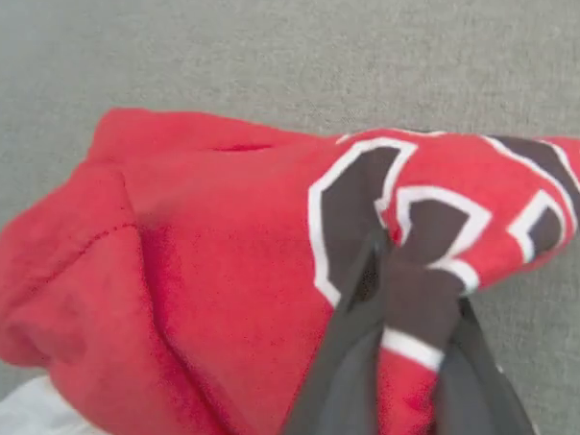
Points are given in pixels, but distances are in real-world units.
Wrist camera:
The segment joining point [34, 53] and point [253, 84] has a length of 8.7 inches.
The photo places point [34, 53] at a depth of 14.7 inches.
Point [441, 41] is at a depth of 7.4 inches.
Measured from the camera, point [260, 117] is 8.7 inches away.
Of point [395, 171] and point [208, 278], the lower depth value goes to point [395, 171].
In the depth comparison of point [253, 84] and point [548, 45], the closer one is point [548, 45].
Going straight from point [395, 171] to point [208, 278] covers 2.3 inches.
